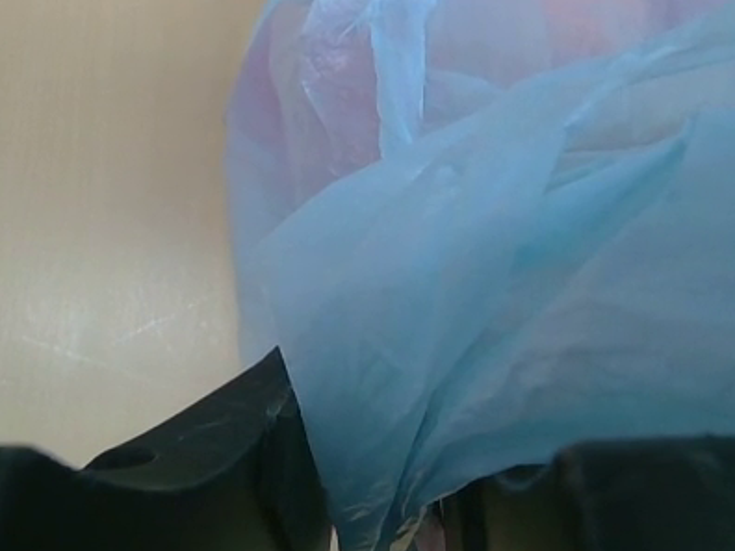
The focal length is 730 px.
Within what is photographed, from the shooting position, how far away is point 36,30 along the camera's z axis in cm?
30.5

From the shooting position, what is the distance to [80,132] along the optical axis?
30.2cm

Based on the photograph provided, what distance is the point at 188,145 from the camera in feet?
1.014

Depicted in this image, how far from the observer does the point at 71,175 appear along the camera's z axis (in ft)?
0.980

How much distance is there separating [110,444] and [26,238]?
0.087 m

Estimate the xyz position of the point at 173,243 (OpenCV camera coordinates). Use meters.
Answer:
(-0.079, -0.013, 0.302)

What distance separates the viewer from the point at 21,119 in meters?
0.299

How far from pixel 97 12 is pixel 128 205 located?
86 mm

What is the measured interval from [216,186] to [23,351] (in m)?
0.097

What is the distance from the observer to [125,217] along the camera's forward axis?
0.300m

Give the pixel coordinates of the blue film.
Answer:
(561,245)

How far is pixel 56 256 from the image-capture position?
0.293 metres

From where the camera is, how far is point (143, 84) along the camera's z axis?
12.19 inches

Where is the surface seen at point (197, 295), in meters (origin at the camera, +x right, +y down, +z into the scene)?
(-0.068, 0.008, 0.300)

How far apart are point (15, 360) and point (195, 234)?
0.268ft
